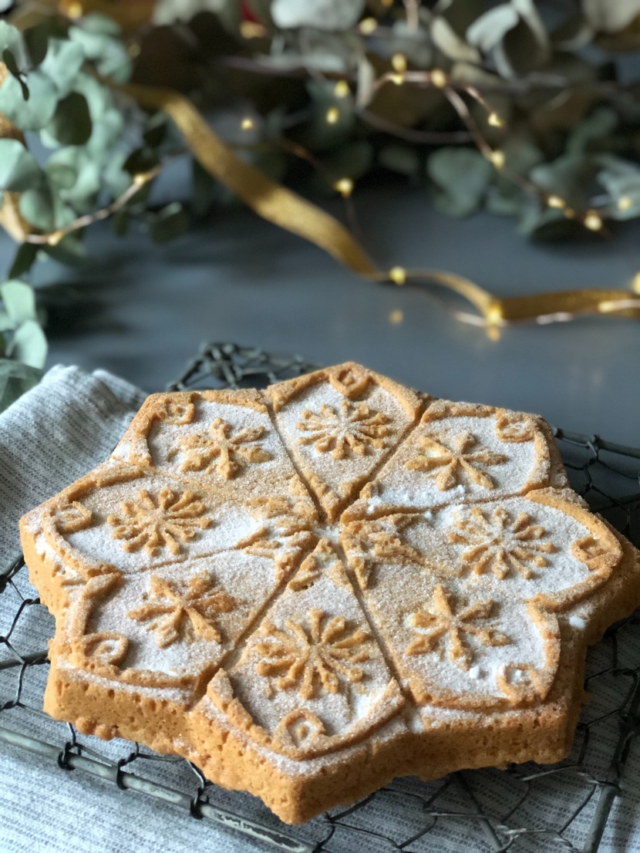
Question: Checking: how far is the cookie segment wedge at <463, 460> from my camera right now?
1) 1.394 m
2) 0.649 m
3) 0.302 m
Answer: 2) 0.649 m

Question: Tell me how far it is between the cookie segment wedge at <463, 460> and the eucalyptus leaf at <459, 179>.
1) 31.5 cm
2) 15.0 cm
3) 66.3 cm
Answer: 1) 31.5 cm

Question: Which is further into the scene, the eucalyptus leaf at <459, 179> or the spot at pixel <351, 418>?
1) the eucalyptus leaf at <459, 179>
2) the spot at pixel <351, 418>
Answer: 1) the eucalyptus leaf at <459, 179>

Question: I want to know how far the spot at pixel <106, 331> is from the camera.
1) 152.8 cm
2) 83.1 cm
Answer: 2) 83.1 cm

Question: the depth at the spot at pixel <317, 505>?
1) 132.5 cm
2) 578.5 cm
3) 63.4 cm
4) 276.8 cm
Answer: 3) 63.4 cm

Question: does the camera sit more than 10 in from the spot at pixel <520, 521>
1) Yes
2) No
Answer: 1) Yes

